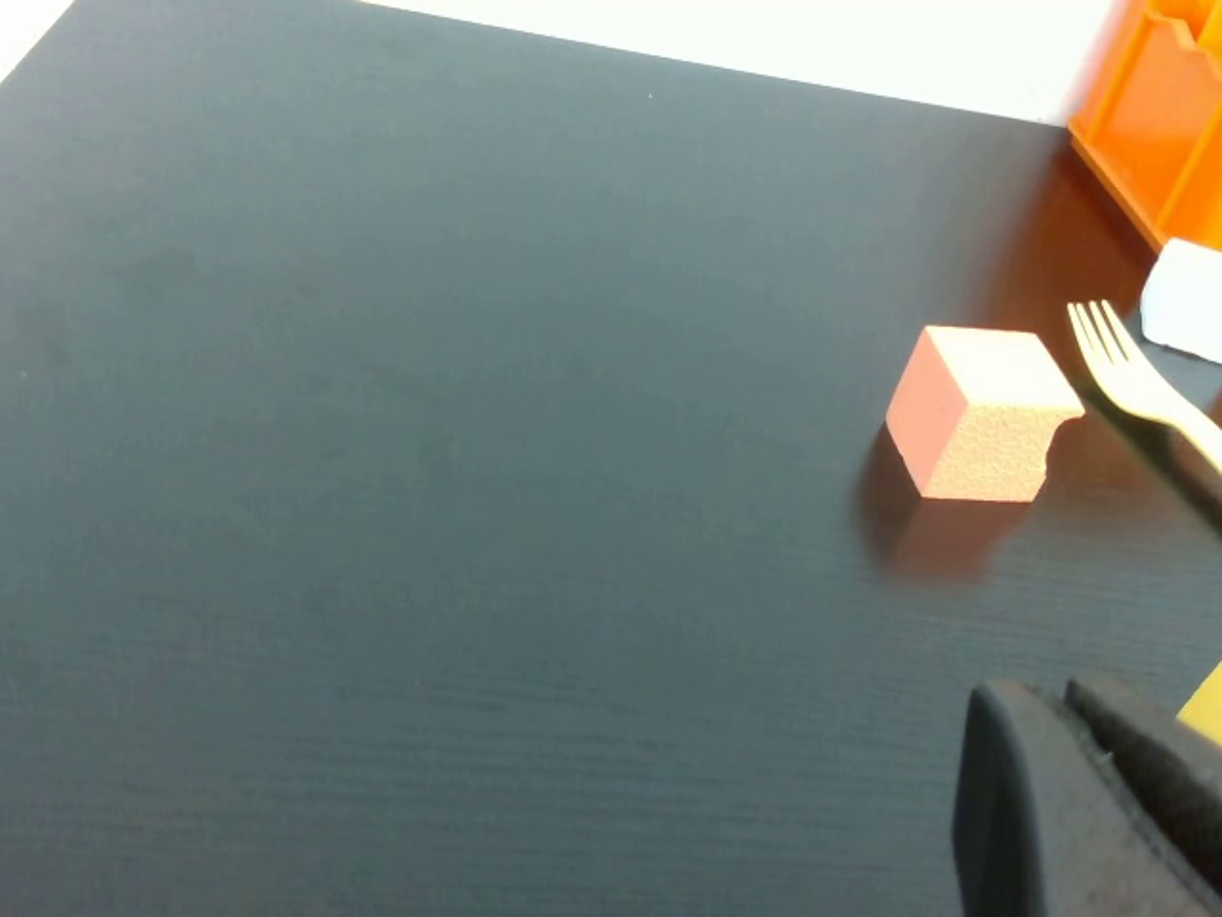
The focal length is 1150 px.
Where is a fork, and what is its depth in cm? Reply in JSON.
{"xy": [1127, 377], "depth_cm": 41.8}
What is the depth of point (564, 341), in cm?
38.1
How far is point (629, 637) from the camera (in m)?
0.288
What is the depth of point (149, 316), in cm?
35.3
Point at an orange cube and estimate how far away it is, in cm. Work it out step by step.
Position in the image: (982, 400)
Edges: (889, 409), (1062, 420)
Size in the image = √((1062 - 889)² + (420 - 409)²) = 173 px
True size ≈ 5.4 cm
Depth = focal length · true size / size in the image = 1150 · 5.4 / 173 = 35.9 cm
